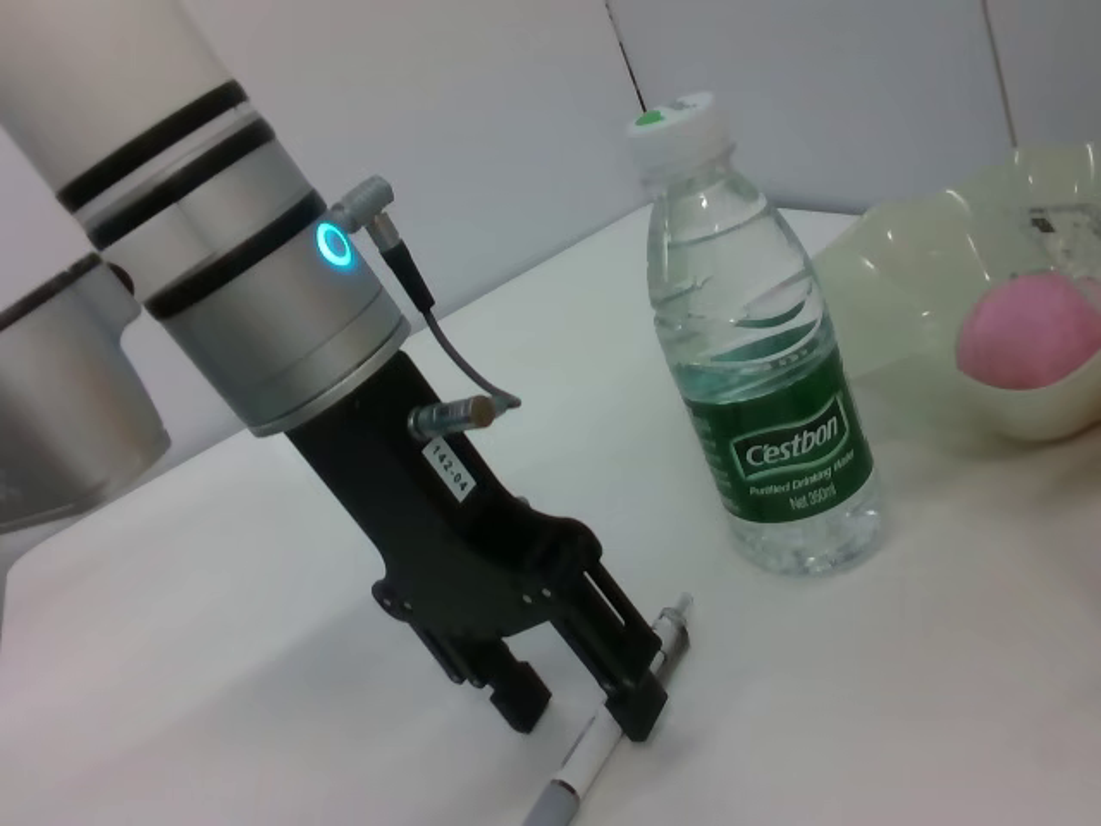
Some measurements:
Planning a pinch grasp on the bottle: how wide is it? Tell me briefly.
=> 5.7 cm, roughly.
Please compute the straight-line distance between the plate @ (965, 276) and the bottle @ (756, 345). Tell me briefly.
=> It comes to 22.0 cm.
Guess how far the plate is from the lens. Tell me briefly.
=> Roughly 51.7 cm from the viewpoint.
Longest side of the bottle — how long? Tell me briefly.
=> around 17.7 cm
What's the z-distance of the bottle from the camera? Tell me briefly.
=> Roughly 34.8 cm from the viewpoint.
